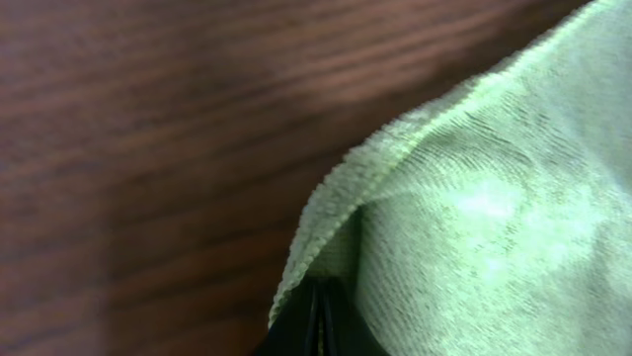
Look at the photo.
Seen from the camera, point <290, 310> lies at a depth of 7 cm.
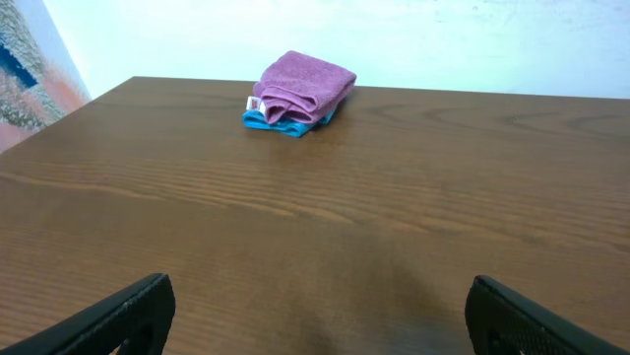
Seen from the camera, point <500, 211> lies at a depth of 33 cm.
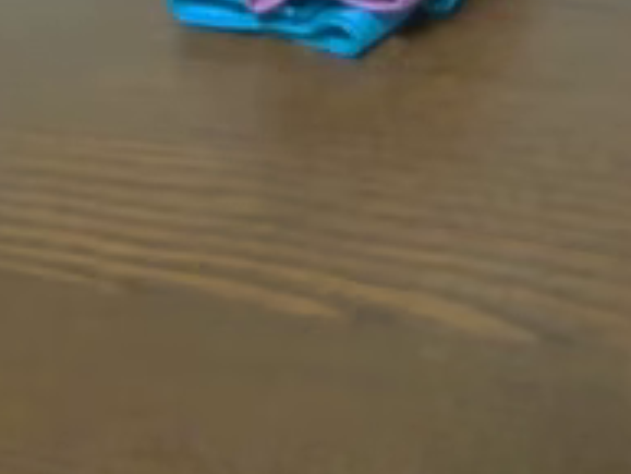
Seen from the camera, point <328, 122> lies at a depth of 43 cm.
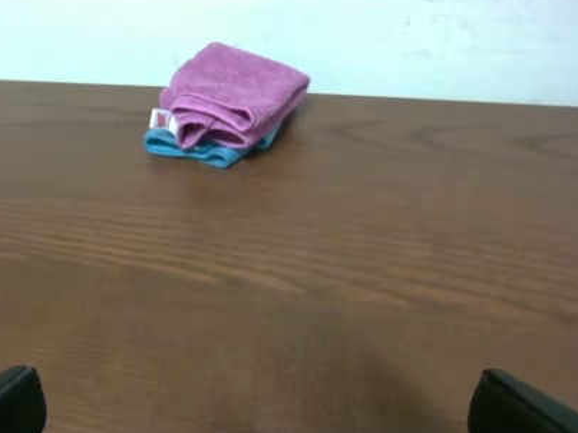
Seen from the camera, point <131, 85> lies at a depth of 64 cm.
